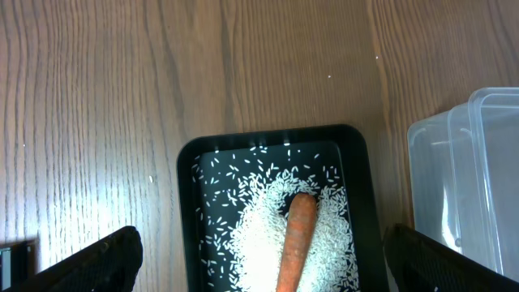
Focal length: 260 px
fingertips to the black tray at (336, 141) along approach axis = 20.1 cm
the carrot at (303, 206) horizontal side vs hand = right
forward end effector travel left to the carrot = 14.0 cm
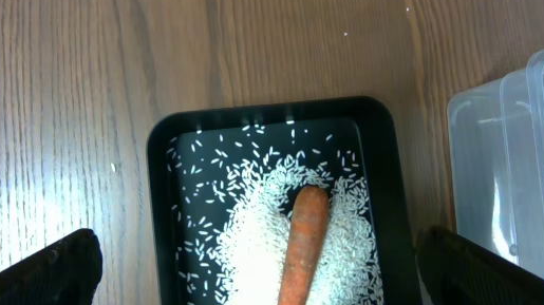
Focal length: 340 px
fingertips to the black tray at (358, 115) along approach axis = 19.8 cm
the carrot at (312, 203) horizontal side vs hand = right
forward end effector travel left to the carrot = 14.0 cm
